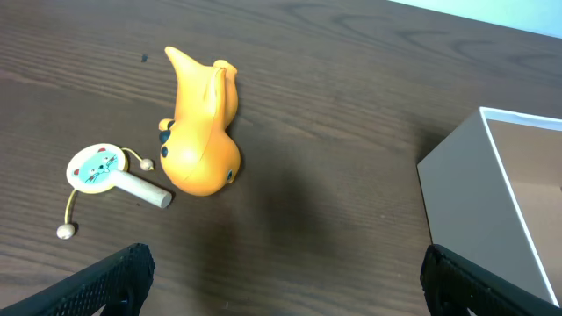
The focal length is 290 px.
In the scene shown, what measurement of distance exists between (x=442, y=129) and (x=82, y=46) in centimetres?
46.5

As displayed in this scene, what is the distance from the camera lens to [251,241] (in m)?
0.256

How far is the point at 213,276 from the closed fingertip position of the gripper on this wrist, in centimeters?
16.5

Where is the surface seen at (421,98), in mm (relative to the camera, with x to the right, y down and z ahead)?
(190, -81, 388)

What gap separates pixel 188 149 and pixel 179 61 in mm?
100

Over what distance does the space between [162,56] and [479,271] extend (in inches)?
15.18

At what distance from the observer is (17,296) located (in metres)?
0.210

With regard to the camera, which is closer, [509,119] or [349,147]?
[509,119]

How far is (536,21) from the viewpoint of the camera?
0.511m

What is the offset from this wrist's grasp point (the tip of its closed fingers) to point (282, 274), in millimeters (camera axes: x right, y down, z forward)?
(0, 67, 151)

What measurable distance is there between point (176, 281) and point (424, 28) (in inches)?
20.53

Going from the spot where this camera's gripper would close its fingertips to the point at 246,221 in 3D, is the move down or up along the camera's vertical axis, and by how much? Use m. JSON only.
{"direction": "down", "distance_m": 0.025}

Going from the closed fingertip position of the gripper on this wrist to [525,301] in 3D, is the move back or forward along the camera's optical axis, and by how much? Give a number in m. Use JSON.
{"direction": "back", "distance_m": 0.037}

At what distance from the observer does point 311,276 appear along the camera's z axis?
0.249m

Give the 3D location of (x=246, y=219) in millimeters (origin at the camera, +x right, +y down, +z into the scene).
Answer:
(-34, 57, 266)

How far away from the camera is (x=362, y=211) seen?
0.945 feet

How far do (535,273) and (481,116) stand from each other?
12.1 centimetres

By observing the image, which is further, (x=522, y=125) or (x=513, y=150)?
(x=513, y=150)

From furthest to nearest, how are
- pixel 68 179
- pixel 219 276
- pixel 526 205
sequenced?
pixel 526 205 > pixel 68 179 > pixel 219 276

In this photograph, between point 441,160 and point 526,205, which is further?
point 526,205

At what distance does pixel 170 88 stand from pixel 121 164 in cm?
11.3

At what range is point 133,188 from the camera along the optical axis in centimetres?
25.4

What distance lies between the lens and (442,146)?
11.02 inches

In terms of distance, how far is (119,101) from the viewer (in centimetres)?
31.4

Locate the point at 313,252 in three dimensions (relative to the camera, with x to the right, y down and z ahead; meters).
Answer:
(0.027, 0.086, 0.260)

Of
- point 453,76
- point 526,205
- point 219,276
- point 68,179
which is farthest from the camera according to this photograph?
point 453,76

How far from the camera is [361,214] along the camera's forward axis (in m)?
0.286
